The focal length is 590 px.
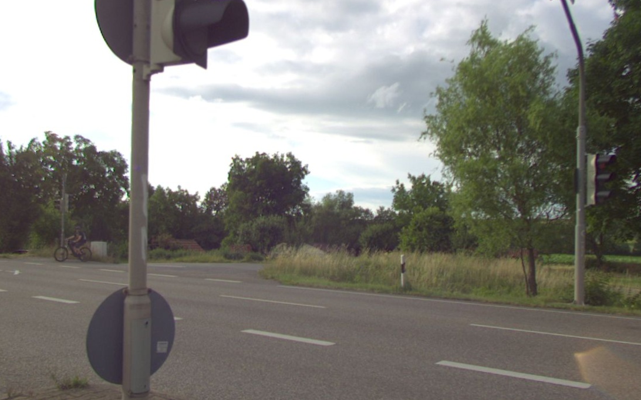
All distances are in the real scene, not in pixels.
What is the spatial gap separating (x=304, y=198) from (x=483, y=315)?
5809cm

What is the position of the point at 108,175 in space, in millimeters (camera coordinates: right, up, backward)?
(-21717, 2503, -57928)

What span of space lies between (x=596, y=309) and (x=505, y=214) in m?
7.99

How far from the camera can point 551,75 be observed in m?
18.9

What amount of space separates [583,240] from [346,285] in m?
6.55

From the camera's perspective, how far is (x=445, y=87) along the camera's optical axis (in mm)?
19707

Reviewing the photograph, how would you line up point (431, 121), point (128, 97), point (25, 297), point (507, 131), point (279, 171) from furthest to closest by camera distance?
point (279, 171) > point (431, 121) > point (507, 131) > point (25, 297) > point (128, 97)

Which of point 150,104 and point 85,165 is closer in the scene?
point 150,104

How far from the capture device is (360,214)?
7844cm

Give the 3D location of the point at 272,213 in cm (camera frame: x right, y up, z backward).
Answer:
(-578, -153, -6844)

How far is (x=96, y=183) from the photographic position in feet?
180

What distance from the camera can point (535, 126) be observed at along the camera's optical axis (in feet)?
56.3

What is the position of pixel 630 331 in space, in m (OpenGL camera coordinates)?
(5.02, -2.09, -10.20)

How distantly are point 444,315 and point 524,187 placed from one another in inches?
296

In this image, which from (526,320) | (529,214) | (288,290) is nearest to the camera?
(526,320)

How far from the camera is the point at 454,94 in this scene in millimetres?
19560

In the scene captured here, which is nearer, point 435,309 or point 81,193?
point 435,309

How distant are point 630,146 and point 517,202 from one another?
363 cm

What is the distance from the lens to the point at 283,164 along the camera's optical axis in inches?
2857

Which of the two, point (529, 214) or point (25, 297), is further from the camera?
point (529, 214)

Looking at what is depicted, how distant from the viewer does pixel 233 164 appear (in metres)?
71.4

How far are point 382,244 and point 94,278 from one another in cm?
2661

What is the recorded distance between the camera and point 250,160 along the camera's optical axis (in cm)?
7298
